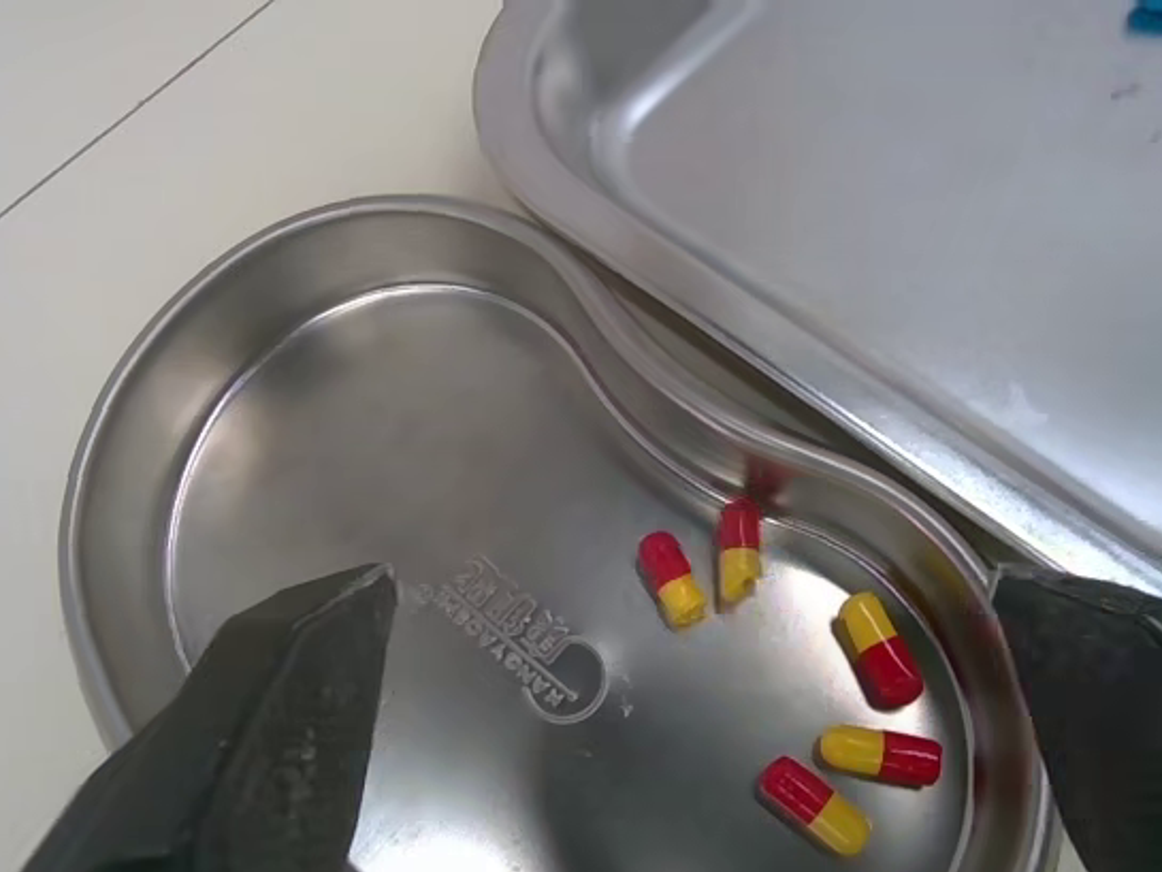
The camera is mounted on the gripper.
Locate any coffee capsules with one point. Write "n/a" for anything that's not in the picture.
n/a

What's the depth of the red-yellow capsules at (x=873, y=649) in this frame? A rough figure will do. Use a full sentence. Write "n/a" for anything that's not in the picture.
The camera sees the red-yellow capsules at (x=873, y=649) at a depth of 14 cm.

